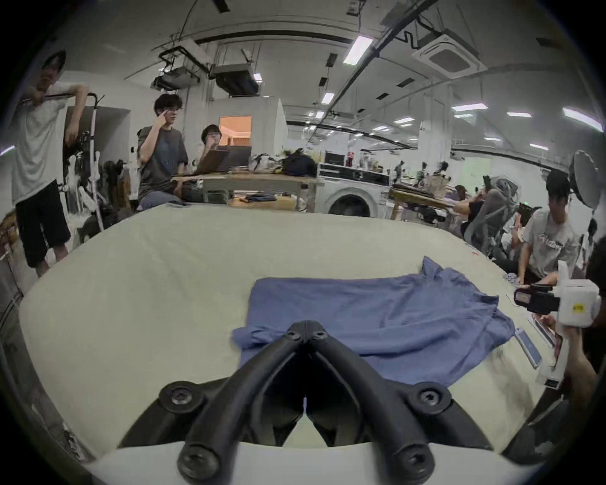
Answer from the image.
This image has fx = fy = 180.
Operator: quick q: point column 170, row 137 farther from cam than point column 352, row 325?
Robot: yes
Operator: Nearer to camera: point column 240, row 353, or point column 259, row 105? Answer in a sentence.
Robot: In the comparison between point column 240, row 353 and point column 259, row 105, the closer to the camera is point column 240, row 353.
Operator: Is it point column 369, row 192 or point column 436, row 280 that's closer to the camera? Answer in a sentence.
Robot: In the comparison between point column 369, row 192 and point column 436, row 280, the closer to the camera is point column 436, row 280.
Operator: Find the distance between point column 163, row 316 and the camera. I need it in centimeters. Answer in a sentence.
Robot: In this image, the depth of point column 163, row 316 is roughly 24.4 cm.
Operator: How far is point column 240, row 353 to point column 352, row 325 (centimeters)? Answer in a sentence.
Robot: distance from point column 240, row 353 to point column 352, row 325 is roughly 18.9 cm
